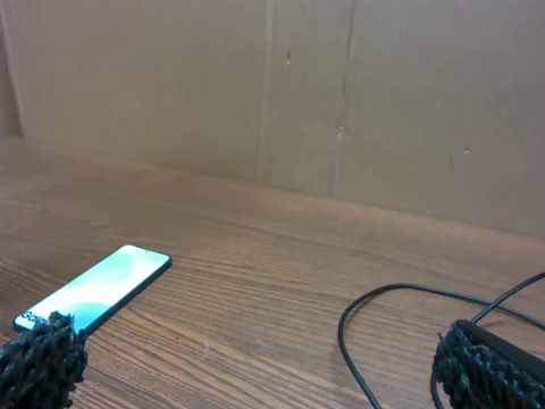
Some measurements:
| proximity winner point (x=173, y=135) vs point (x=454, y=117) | point (x=454, y=117) |
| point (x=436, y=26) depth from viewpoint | 51.3 centimeters |
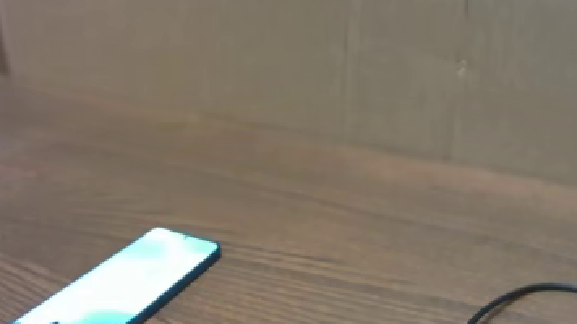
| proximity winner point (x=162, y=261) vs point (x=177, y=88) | point (x=162, y=261) |
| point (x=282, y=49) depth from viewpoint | 71.0 centimeters |
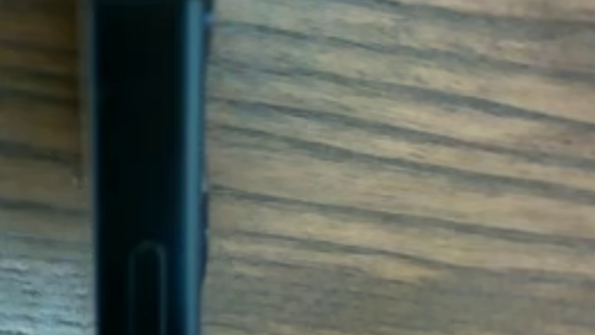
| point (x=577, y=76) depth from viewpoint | 14.3 centimeters |
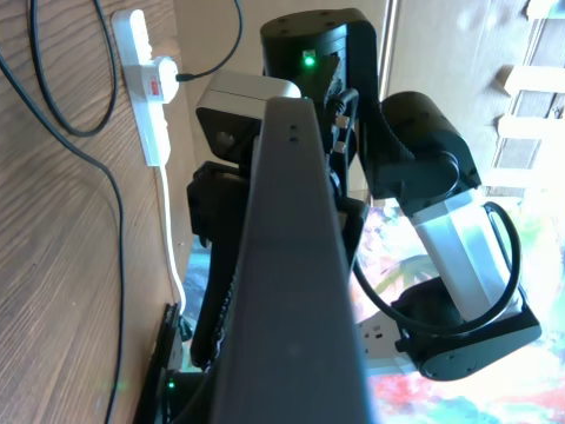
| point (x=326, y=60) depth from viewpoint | 22.6 centimeters |
